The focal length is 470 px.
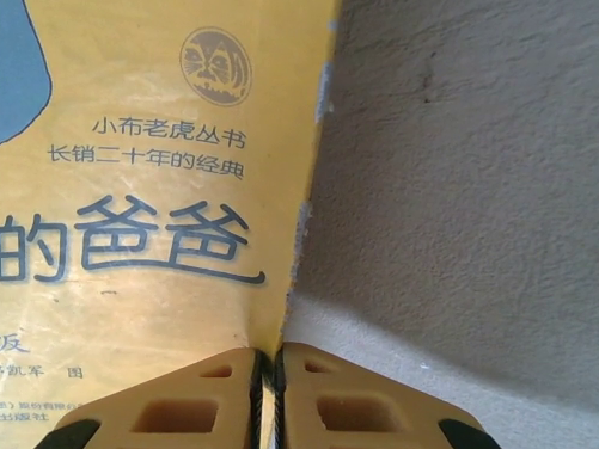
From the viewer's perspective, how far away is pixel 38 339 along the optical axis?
0.297ft

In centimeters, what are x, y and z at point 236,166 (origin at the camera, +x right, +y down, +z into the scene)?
(-1.0, -0.9, 7.3)

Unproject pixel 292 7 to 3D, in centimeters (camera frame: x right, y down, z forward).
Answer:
(-0.1, -3.0, 6.3)

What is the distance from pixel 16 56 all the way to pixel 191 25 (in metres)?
0.03

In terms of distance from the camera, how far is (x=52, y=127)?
7.1 centimetres

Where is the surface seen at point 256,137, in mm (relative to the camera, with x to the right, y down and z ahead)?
(-7, -13, 71)

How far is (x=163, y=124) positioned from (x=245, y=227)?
2.1 cm

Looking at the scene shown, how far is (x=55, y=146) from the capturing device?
7.3 centimetres

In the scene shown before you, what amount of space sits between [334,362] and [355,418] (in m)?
0.01

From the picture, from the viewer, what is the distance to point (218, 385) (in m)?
0.07

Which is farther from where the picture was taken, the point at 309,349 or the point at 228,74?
the point at 309,349

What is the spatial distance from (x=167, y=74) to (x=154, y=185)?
1.8 centimetres

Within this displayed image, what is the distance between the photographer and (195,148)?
71 millimetres

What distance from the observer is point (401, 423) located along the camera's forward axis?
0.223ft

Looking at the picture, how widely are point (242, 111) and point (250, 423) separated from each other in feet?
0.15

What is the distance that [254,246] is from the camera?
0.260ft

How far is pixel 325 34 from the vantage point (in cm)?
6.5

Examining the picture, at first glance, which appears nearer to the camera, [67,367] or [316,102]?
[316,102]

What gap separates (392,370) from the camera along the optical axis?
10.4 centimetres

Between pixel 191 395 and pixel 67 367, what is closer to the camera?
pixel 191 395
